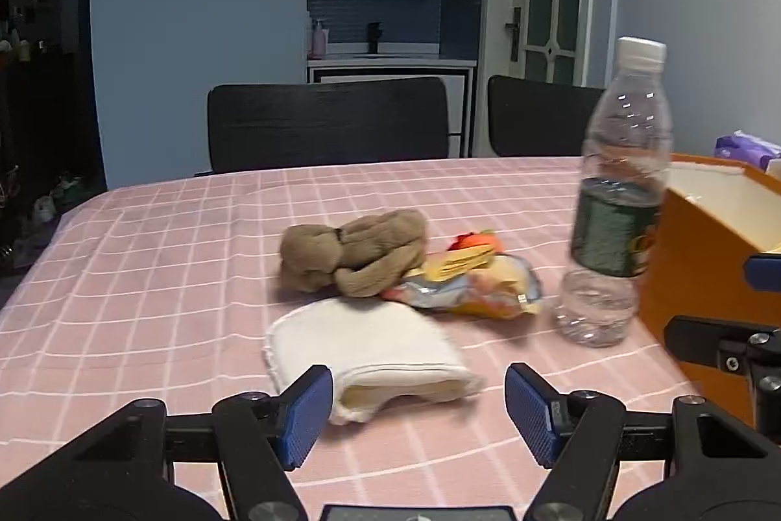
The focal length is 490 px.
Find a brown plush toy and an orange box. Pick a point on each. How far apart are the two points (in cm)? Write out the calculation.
Brown plush toy: pixel (366, 254), depth ≈ 38.6 cm
Orange box: pixel (708, 251), depth ≈ 29.8 cm
Gap across the image ≈ 24.5 cm
Depth gap = 38.6 - 29.8 = 8.8 cm
Total distance = √(gap across the image² + depth gap²) = √(24.5² + 8.8²) = 26.0 cm
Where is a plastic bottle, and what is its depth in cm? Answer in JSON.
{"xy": [626, 163], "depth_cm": 29.4}
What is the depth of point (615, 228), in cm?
31.0
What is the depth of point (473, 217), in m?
0.583
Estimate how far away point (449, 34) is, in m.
2.445
